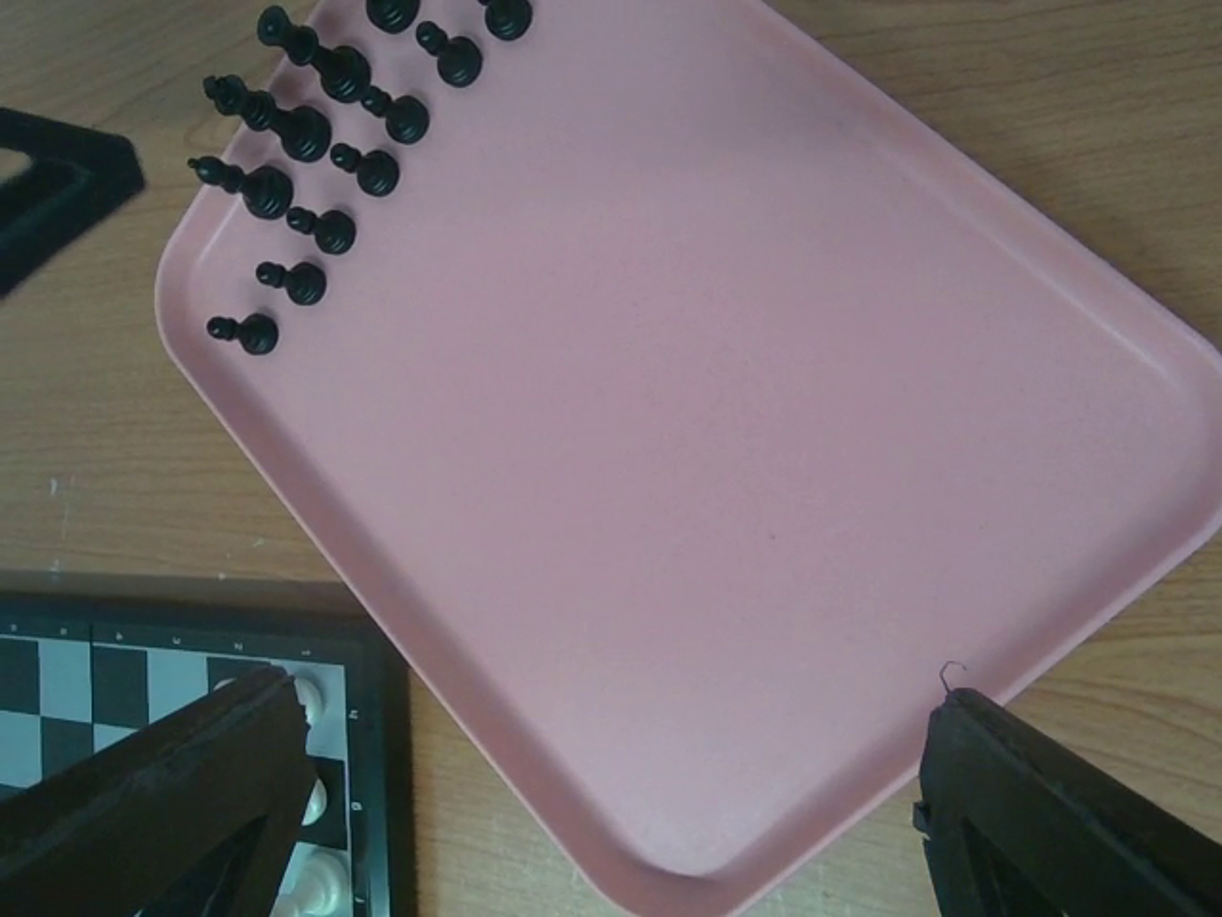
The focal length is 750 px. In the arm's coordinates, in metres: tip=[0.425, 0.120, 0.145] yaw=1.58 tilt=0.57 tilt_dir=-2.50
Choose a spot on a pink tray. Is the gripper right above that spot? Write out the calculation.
Pink tray: at (701, 415)
Spot straight below the gripper: (781, 576)
Offset right in the image ≈ -0.025 m
Offset up in the image ≈ 0.047 m
Image right, in the arm's axes = (cos(yaw), sin(yaw)) = (cos(1.58), sin(1.58)) = (-0.009, 1.000)
Image up, in the arm's axes = (-sin(yaw), cos(yaw)) = (-1.000, -0.009)
Move = offset right * image right + offset up * image up = -0.025 * (-0.009, 1.000) + 0.047 * (-1.000, -0.009) = (-0.047, -0.025) m
Goal = tip + move = (0.425, 0.120) + (-0.047, -0.025) = (0.378, 0.095) m
Length of the move = sqrt((-0.047)^2 + (-0.025)^2) = 0.053 m
Lined up (within 0.02 m)? 0.053 >= 0.02, so no
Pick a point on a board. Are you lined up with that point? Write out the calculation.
Board: at (90, 669)
Spot straight below the gripper: (781, 576)
Offset right in the image ≈ -0.273 m
Offset up in the image ≈ -0.054 m
Image right, in the arm's axes = (cos(yaw), sin(yaw)) = (cos(1.58), sin(1.58)) = (-0.009, 1.000)
Image up, in the arm's axes = (-sin(yaw), cos(yaw)) = (-1.000, -0.009)
Move = offset right * image right + offset up * image up = -0.273 * (-0.009, 1.000) + (-0.054) * (-1.000, -0.009) = (0.056, -0.273) m
Goal = tip + move = (0.425, 0.120) + (0.056, -0.273) = (0.481, -0.153) m
Length of the move = sqrt(0.056^2 + (-0.273)^2) = 0.279 m
Lined up (within 0.02 m)? 0.279 >= 0.02, so no
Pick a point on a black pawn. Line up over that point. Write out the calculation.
Black pawn: at (461, 62)
Spot straight below the gripper: (781, 576)
Offset right in the image ≈ -0.104 m
Offset up in the image ≈ 0.163 m
Image right, in the arm's axes = (cos(yaw), sin(yaw)) = (cos(1.58), sin(1.58)) = (-0.009, 1.000)
Image up, in the arm's axes = (-sin(yaw), cos(yaw)) = (-1.000, -0.009)
Move = offset right * image right + offset up * image up = -0.104 * (-0.009, 1.000) + 0.163 * (-1.000, -0.009) = (-0.162, -0.105) m
Goal = tip + move = (0.425, 0.120) + (-0.162, -0.105) = (0.263, 0.015) m
Length of the move = sqrt((-0.162)^2 + (-0.105)^2) = 0.193 m
Lined up before moving (within 0.02 m)? 0.193 >= 0.02, so no
